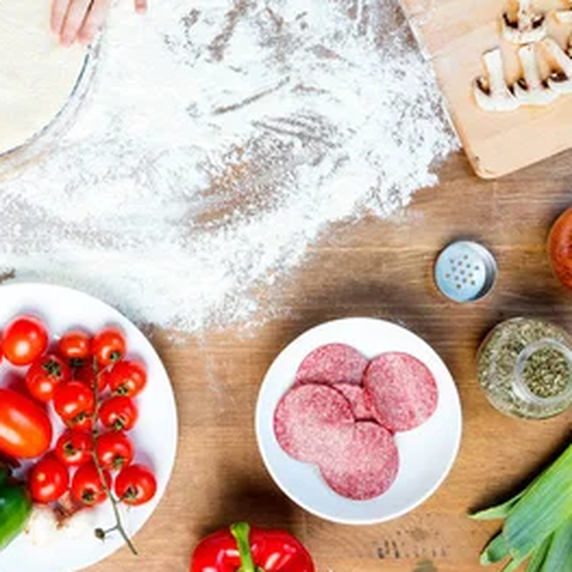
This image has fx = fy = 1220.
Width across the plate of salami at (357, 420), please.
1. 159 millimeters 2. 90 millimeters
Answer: 1. 159 millimeters
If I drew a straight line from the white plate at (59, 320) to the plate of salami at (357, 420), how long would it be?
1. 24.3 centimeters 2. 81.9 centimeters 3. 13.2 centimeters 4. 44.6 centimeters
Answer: 1. 24.3 centimeters
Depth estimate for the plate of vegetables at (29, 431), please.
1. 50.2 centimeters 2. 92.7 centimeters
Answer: 2. 92.7 centimeters
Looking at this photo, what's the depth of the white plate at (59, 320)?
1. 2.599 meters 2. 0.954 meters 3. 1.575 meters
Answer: 2. 0.954 meters
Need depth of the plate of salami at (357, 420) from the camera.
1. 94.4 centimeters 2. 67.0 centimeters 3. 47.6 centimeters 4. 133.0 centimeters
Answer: 1. 94.4 centimeters
